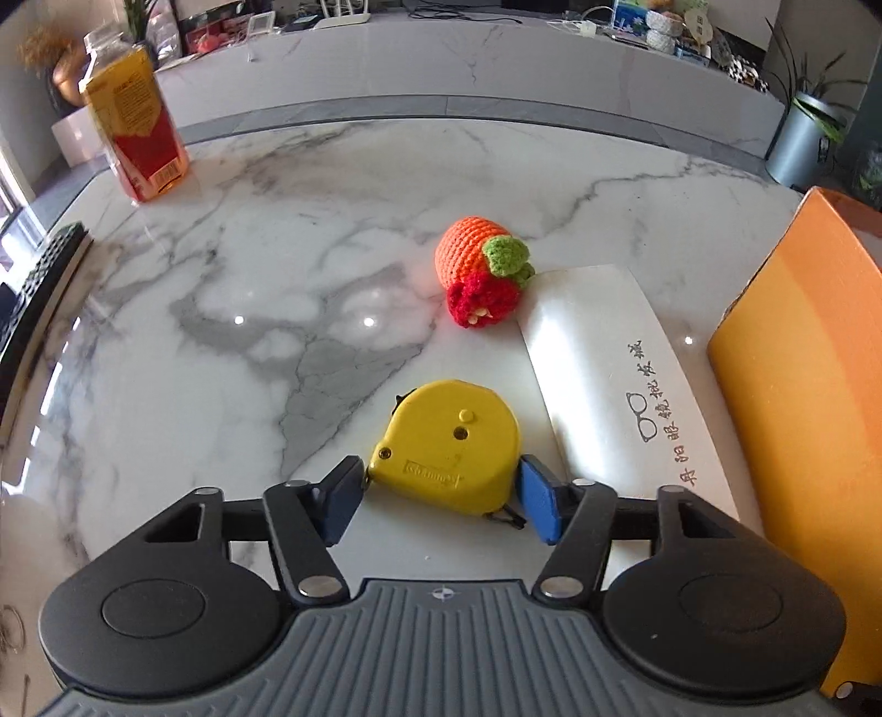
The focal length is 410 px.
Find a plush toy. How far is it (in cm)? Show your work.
Pixel: (482, 267)
Opposite edges: (468, 217), (501, 320)
Apparent size = sqrt((501 - 468)**2 + (320 - 217)**2) = 108 px
Physical size ~ 5.1 cm
Distance from the camera = focal length * physical size / apparent size = 410 * 5.1 / 108 = 19.4 cm
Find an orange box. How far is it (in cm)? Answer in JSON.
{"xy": [794, 352], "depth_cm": 12.4}
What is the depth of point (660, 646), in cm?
4.2
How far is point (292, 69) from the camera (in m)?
1.138
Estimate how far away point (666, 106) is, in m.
1.160
